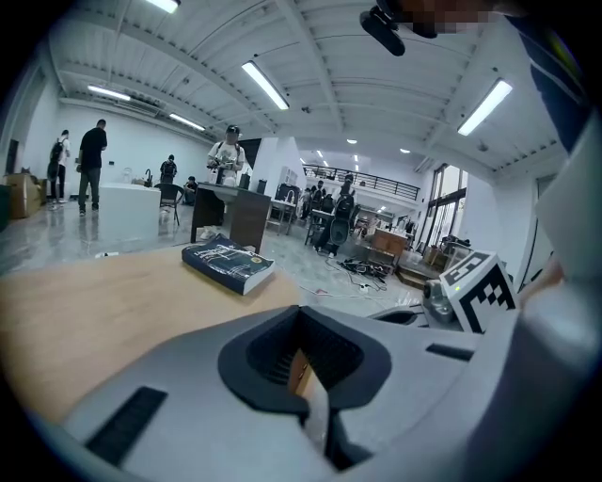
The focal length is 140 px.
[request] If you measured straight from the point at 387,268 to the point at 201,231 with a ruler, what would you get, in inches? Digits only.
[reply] 129.0
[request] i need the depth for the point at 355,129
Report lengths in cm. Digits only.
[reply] 263.9
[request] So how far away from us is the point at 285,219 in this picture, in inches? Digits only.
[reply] 147.0
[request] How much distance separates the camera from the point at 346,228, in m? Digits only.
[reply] 2.561
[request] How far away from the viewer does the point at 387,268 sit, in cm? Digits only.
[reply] 245.6
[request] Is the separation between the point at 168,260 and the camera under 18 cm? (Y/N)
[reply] N
